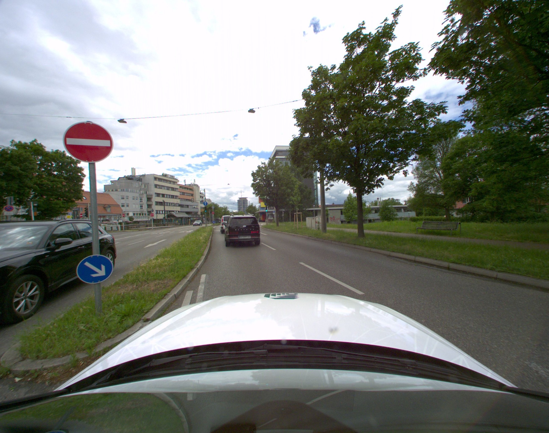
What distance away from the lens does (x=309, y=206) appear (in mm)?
52778

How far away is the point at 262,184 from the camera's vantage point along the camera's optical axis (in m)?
24.7

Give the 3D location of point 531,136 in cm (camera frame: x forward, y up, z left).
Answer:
(543, 205, -669)

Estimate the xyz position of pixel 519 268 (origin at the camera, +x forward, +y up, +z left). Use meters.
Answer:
(4.67, -1.20, -5.47)

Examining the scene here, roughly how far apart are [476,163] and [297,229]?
13595 millimetres

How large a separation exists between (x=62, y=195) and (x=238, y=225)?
31075 millimetres

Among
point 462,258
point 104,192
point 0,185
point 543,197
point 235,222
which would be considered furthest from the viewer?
point 104,192

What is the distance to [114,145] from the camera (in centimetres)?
319

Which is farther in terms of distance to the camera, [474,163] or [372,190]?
[372,190]

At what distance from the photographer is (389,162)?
9924 mm

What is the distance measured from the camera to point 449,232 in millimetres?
11918

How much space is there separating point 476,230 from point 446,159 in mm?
21615

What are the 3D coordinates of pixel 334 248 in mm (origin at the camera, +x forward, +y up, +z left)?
(9474, -1520, -2597)

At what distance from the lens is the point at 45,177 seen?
2385 centimetres

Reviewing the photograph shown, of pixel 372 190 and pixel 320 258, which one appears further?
pixel 372 190

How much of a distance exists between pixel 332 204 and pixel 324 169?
2528 inches

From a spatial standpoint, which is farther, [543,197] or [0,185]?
[543,197]

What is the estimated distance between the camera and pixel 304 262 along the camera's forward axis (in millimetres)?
6716

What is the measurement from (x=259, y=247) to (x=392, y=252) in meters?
6.00

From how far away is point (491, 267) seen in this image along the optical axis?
4990mm

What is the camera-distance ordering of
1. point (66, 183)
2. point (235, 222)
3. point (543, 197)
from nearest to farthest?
point (235, 222), point (543, 197), point (66, 183)

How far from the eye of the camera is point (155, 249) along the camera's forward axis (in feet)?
34.7

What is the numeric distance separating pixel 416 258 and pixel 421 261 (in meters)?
0.21
